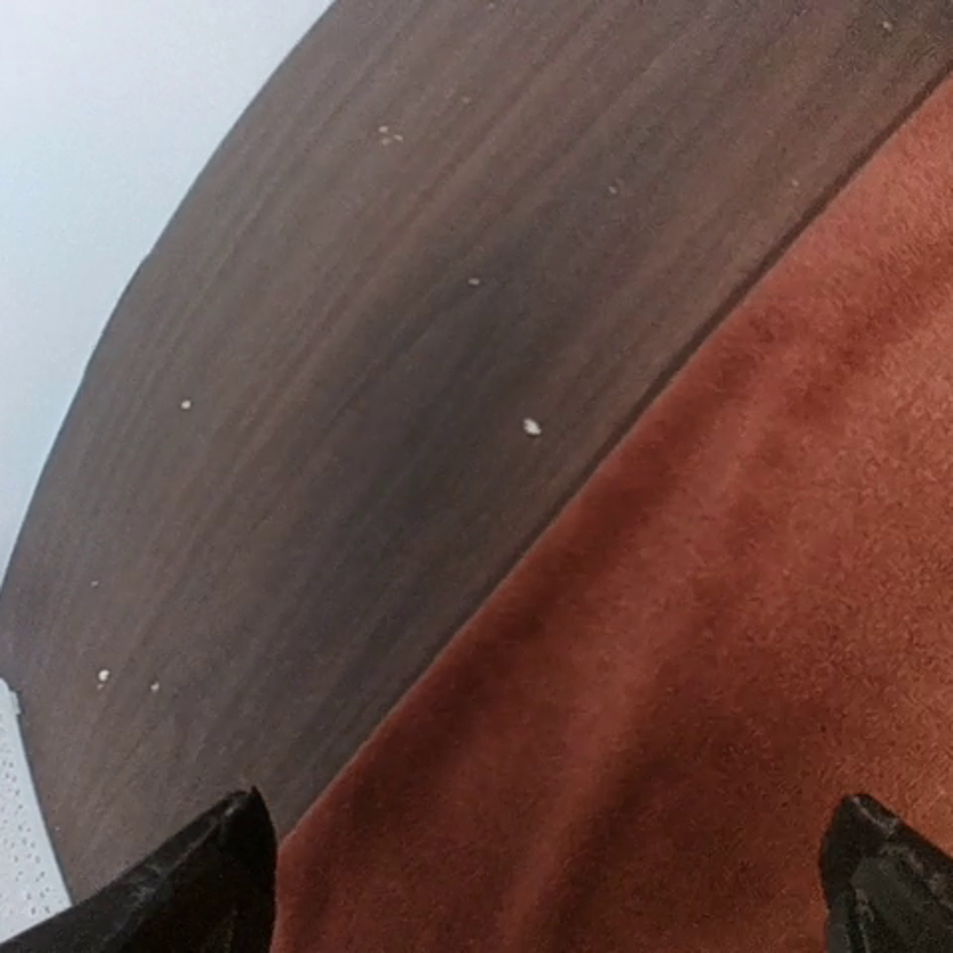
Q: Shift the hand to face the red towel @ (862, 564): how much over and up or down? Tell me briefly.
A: 63mm to the right and 23mm up in the gripper's frame.
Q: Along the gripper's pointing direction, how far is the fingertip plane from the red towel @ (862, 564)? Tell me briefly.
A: 45mm in the pointing direction.
